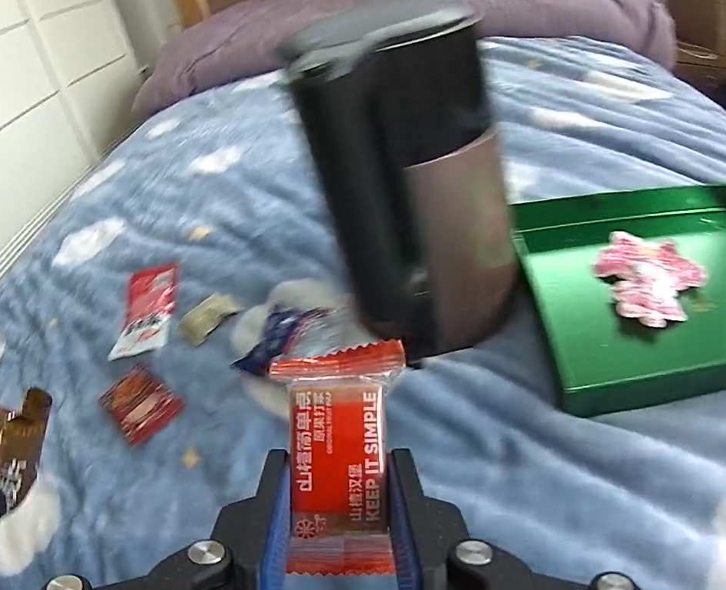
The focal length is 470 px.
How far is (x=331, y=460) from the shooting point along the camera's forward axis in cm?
10.8

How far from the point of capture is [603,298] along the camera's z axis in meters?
0.354

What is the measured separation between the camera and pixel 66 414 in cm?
38.5

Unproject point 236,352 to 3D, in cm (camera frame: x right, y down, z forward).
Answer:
(-10.9, 4.8, 39.4)

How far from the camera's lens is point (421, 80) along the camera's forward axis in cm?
23.1

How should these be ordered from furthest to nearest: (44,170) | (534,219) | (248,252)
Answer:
(44,170)
(248,252)
(534,219)

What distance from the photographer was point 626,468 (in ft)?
0.789

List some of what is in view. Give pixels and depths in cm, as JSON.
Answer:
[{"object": "red snack bar", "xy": [338, 463], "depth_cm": 10.8}, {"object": "green tray", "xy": [711, 364], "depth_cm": 24.7}, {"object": "tall dark canister", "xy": [413, 195], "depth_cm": 27.1}, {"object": "bed", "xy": [694, 440], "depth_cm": 23.8}]

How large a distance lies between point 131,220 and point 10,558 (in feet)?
1.727

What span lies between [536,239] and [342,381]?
1.189 feet

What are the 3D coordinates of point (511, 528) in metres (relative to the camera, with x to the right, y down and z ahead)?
(0.084, 0.127, 0.229)

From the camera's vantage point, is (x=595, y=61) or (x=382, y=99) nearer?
(x=382, y=99)

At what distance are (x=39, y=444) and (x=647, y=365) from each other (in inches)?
14.67

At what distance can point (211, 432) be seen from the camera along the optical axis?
13.16 inches

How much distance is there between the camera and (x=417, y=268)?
0.978ft

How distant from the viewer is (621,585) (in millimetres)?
61

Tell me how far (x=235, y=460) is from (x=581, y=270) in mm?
324

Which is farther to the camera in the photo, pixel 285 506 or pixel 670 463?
pixel 670 463
